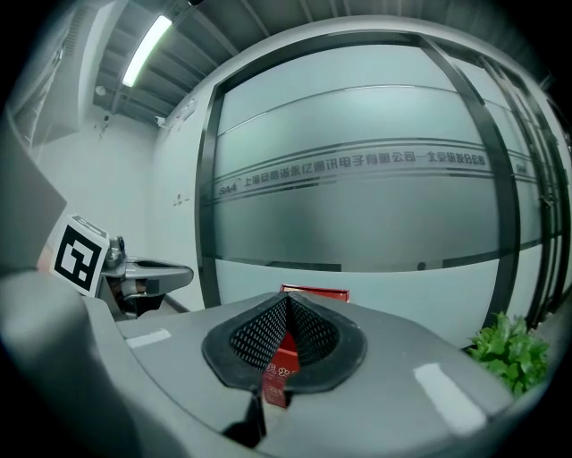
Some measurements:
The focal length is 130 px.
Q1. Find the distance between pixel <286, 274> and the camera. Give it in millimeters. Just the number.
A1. 758

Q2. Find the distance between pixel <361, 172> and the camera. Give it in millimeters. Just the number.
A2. 588

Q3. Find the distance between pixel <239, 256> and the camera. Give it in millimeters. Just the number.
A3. 899

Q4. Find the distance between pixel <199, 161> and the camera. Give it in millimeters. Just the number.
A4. 951

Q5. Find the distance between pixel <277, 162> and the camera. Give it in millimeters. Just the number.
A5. 772

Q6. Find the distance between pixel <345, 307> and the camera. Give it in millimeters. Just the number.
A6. 76

